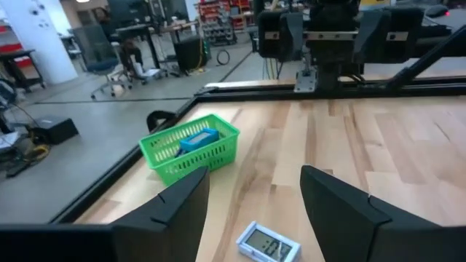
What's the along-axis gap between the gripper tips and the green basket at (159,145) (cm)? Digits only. 30.7
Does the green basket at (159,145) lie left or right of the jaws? left
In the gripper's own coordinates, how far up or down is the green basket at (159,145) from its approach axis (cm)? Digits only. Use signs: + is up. -11.5
